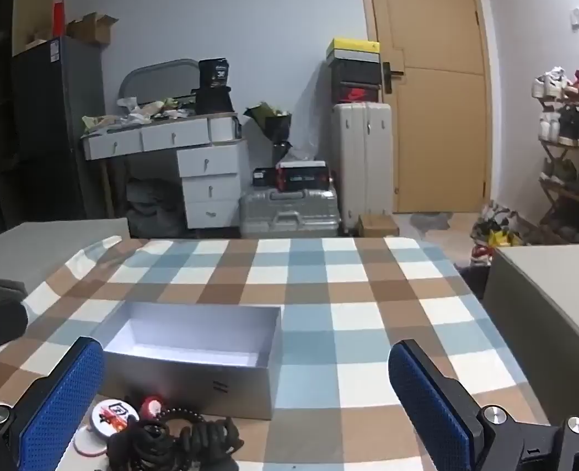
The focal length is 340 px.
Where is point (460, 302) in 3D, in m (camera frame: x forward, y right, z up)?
(0.435, 0.245, -0.092)

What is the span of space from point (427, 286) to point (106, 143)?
1.89 meters

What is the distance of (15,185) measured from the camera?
1.89 meters

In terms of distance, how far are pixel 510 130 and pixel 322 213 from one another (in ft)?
5.18

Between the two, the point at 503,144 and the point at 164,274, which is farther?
the point at 503,144

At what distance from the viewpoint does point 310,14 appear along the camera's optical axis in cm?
187.9

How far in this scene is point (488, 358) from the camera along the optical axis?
0.32m

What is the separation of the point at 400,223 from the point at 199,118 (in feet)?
4.54

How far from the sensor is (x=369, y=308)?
0.44m

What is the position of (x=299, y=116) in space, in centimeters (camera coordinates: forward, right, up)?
(212.4, 7.8, 76.9)

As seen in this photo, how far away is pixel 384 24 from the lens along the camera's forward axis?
6.194 ft

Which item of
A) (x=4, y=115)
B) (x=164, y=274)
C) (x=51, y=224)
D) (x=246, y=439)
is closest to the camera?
(x=246, y=439)

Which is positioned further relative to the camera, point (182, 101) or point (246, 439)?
point (182, 101)

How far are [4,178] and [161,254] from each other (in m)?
2.26

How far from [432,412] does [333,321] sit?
348 millimetres

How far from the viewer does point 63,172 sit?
176.2 cm

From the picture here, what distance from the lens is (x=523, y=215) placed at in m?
1.87

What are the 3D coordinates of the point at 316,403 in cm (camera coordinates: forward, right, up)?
(28.9, 2.9, -15.5)

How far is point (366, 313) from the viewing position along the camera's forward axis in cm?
43.0

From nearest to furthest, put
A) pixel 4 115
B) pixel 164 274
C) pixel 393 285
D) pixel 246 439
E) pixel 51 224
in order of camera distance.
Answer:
pixel 246 439 → pixel 393 285 → pixel 164 274 → pixel 51 224 → pixel 4 115

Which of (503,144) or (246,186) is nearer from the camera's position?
(246,186)

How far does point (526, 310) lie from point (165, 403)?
0.45 meters

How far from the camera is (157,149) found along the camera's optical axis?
5.671ft
